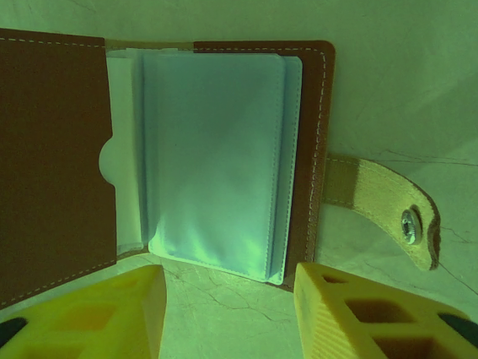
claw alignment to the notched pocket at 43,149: Left by 2.8 inches; up by 0.7 inches.
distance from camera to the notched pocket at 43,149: 5.1 inches.
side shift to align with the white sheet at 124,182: Left by 1.9 inches.
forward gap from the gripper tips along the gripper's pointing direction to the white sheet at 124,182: 2.7 inches.
